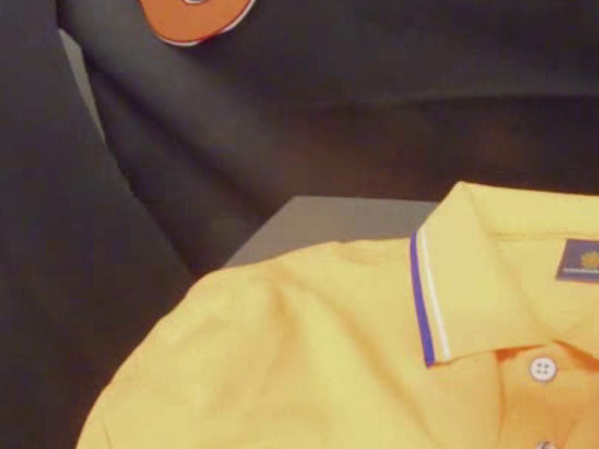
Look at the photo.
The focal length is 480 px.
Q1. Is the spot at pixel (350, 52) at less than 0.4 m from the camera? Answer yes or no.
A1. No

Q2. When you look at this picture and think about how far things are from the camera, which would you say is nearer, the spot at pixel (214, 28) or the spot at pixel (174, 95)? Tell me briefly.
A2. the spot at pixel (214, 28)

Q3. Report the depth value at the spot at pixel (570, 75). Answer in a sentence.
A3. It's about 0.474 m away.

